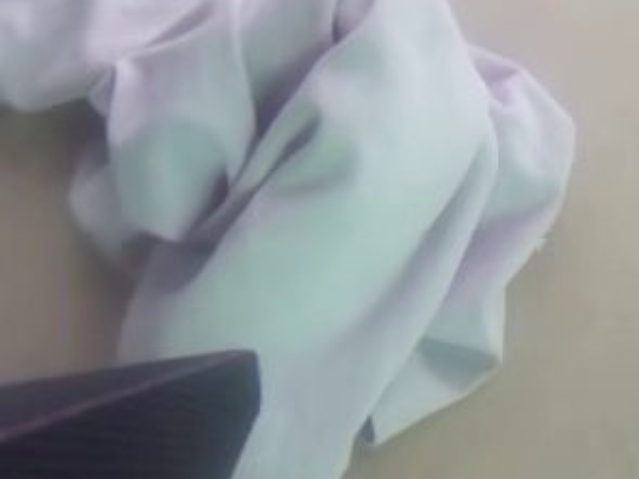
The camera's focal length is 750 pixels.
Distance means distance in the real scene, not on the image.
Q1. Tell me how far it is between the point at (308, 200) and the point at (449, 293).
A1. The straight-line distance between the point at (308, 200) and the point at (449, 293) is 0.073 meters.

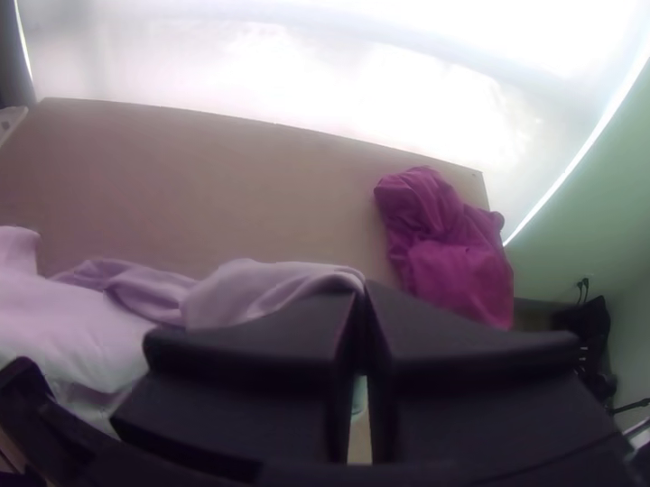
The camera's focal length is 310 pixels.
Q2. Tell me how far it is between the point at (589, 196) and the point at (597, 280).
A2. The straight-line distance between the point at (589, 196) and the point at (597, 280) is 0.660 meters.

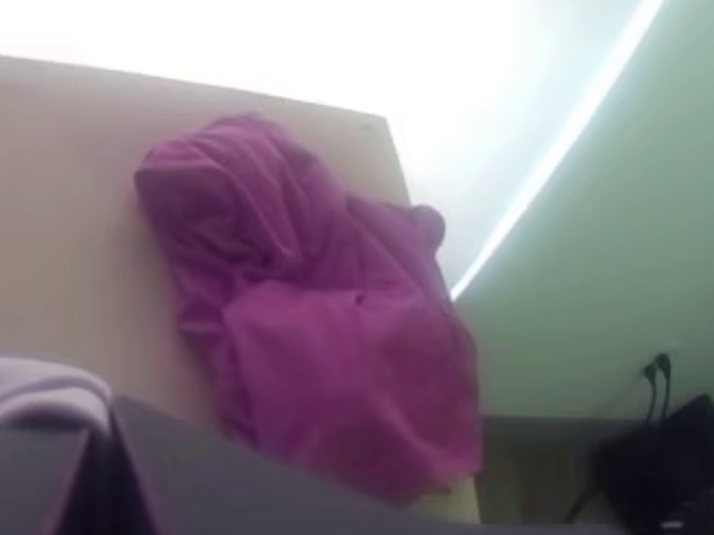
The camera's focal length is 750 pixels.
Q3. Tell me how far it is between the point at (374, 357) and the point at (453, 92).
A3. The straight-line distance between the point at (374, 357) and the point at (453, 92) is 0.509 meters.

